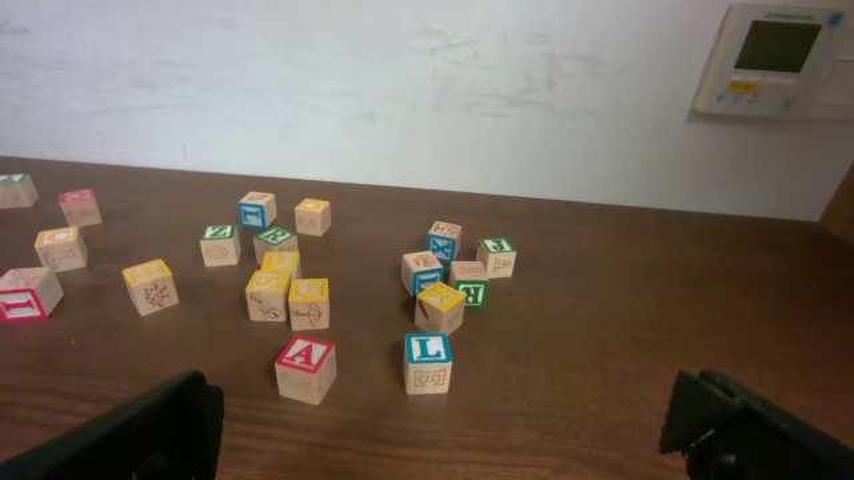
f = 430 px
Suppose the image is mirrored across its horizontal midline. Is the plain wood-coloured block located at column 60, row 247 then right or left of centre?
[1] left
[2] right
[1] left
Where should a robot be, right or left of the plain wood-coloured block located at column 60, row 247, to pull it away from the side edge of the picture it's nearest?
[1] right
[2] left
[1] right
